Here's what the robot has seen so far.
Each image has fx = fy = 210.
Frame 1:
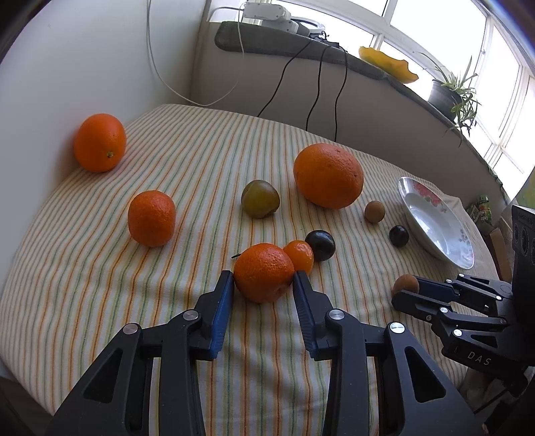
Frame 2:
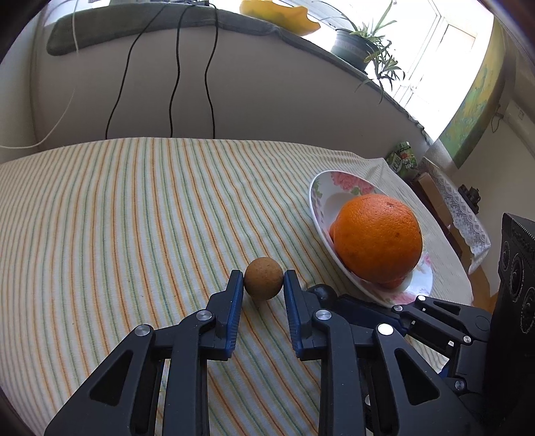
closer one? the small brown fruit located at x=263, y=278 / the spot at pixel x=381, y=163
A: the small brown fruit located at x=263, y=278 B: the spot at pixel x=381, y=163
A

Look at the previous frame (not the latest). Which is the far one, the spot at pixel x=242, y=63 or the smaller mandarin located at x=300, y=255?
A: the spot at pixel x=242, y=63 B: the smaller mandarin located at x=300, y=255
A

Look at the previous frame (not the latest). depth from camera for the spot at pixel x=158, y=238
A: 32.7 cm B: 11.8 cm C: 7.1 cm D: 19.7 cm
B

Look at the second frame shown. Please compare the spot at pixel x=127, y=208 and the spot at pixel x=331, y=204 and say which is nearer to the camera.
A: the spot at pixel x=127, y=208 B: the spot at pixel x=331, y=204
A

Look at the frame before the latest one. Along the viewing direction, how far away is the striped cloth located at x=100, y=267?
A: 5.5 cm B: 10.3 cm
B

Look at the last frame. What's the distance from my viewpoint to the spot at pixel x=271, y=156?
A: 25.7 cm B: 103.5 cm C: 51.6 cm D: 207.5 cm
A

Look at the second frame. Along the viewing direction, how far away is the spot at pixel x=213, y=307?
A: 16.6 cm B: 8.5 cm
B

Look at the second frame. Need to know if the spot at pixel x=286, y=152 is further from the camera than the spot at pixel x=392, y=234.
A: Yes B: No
A

